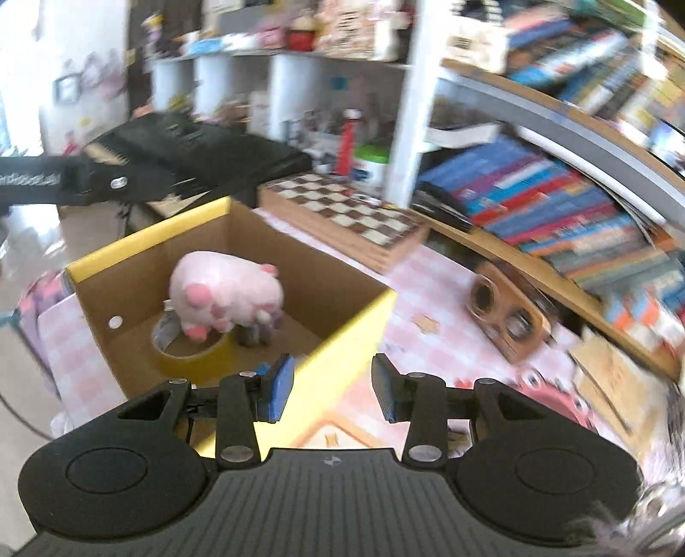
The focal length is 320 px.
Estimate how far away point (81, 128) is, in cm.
156.9
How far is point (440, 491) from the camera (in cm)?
4.5
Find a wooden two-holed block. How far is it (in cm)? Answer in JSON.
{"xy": [505, 317], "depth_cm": 36.1}
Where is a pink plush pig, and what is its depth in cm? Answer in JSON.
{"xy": [223, 291], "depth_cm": 26.1}
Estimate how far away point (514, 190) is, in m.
0.49
